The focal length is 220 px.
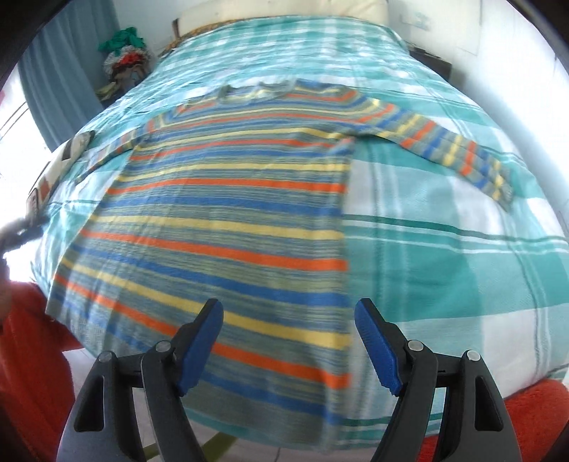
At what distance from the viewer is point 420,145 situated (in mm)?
218

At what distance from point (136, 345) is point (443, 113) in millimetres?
524

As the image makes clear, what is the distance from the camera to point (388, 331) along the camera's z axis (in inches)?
3.12

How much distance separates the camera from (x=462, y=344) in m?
0.109

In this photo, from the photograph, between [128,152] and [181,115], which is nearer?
[128,152]

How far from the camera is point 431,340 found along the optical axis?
117mm

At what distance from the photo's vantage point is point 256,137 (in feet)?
0.838

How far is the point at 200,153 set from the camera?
25.3cm

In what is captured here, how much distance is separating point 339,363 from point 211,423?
0.102 metres

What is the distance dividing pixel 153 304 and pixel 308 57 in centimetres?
82.8

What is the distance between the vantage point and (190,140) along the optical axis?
0.282 meters

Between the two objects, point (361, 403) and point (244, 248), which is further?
point (244, 248)

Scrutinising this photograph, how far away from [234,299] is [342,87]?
0.391 metres

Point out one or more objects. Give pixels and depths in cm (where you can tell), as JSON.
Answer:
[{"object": "teal-and-white checked bedspread", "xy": [444, 248], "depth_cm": 15.4}, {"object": "blue curtain", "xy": [67, 67]}, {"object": "striped sweater", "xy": [227, 220], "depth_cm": 18.9}]

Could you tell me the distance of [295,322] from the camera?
13.9 cm

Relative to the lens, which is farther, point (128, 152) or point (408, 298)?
point (128, 152)

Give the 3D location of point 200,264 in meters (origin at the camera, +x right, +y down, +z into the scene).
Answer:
(-0.071, 0.017, 0.168)

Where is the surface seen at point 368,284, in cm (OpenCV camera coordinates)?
(5.8, 2.9, 14.8)
